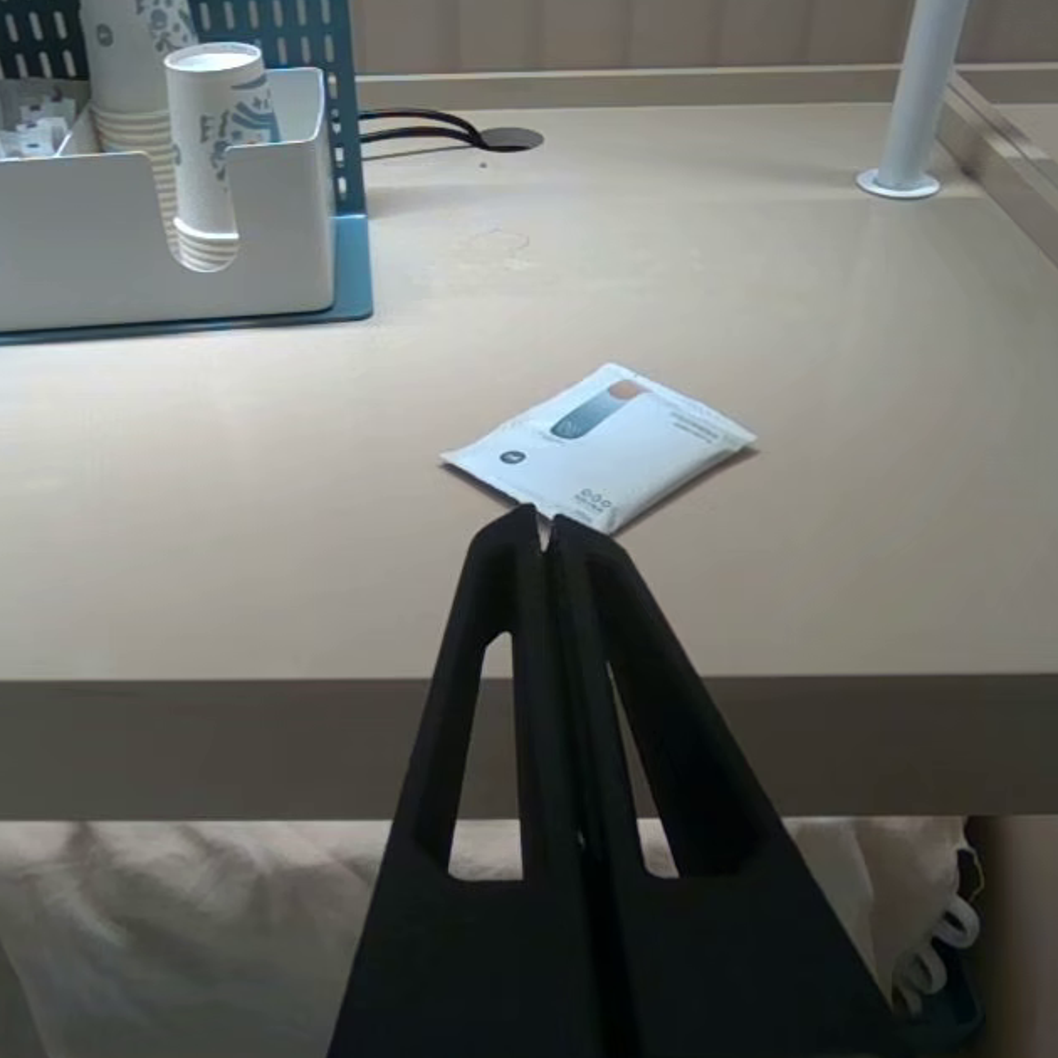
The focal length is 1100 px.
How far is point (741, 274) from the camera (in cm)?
70.5
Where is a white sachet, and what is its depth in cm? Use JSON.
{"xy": [608, 445], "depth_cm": 55.1}
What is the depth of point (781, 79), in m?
0.949
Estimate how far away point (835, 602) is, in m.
0.467
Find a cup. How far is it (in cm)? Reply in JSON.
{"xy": [214, 73], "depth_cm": 58.9}
